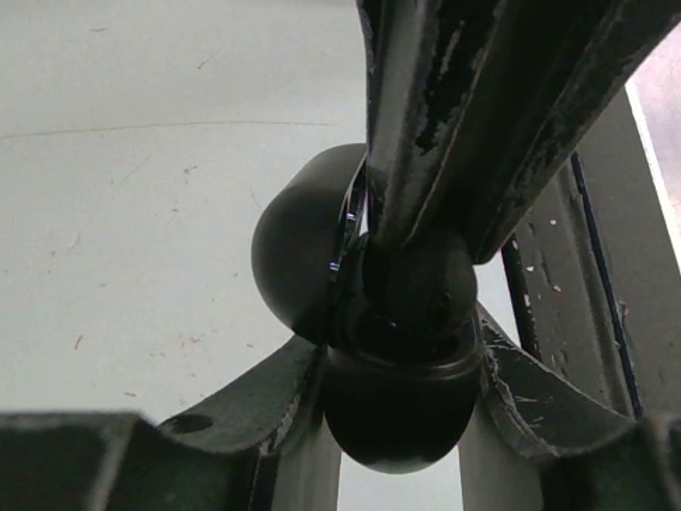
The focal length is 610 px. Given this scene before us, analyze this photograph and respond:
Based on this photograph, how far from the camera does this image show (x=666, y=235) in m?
0.39

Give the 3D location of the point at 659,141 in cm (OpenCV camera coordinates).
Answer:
(23.6, -8.5, 41.9)

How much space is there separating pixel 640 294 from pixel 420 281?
0.35 meters

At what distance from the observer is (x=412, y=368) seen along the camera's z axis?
9.5 cm

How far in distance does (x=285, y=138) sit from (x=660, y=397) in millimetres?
283

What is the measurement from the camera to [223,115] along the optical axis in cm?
37.3

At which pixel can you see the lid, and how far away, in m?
(301, 250), 0.089 m

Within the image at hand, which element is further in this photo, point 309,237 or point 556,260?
point 556,260

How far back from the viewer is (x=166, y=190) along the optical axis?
35.4cm

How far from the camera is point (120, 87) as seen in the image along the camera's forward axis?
0.37 meters

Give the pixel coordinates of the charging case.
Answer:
(398,407)

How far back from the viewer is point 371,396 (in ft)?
0.29

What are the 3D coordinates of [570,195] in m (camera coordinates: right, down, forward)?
(0.156, -0.040, 0.393)

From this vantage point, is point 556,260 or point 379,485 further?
point 556,260

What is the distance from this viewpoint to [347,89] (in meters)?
0.39

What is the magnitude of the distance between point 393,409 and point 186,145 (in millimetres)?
305

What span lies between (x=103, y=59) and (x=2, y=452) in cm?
38.0

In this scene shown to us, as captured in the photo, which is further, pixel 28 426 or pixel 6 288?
pixel 6 288

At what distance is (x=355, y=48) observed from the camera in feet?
1.32
